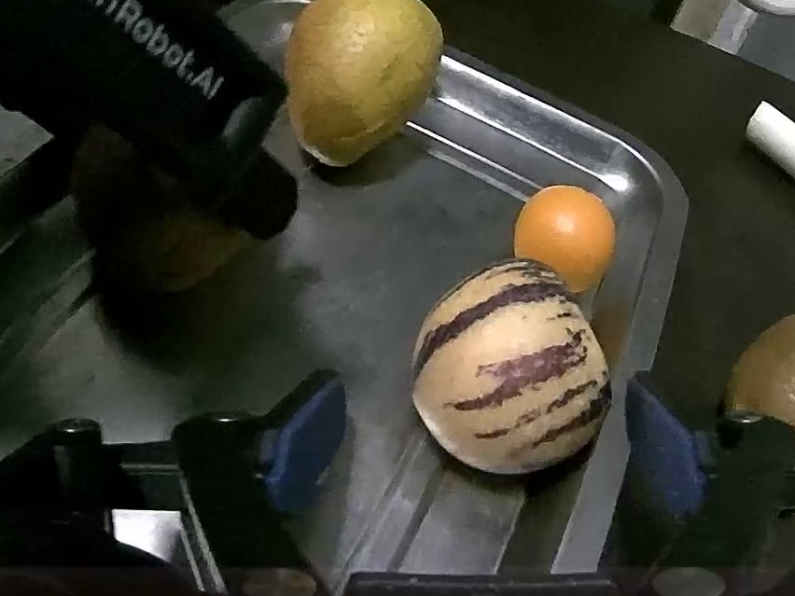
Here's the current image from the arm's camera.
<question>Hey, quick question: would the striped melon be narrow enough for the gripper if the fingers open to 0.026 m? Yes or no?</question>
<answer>no</answer>
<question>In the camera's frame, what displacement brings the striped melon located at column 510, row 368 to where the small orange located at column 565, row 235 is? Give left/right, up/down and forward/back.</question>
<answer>right: 0.019 m / up: 0.028 m / forward: 0.062 m</answer>
